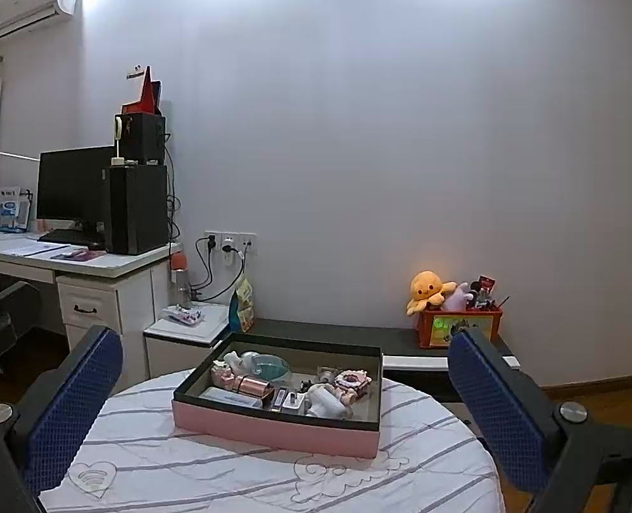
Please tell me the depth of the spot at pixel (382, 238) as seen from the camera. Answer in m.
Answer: 1.61 m
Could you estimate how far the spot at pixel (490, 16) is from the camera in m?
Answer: 1.37 m
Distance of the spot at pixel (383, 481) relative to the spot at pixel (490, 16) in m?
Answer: 1.78 m
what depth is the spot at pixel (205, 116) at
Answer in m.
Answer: 1.61 m
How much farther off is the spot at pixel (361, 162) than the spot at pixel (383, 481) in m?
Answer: 1.16 m
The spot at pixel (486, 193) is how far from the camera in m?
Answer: 1.52 m
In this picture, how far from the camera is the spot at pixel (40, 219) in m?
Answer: 1.64 m
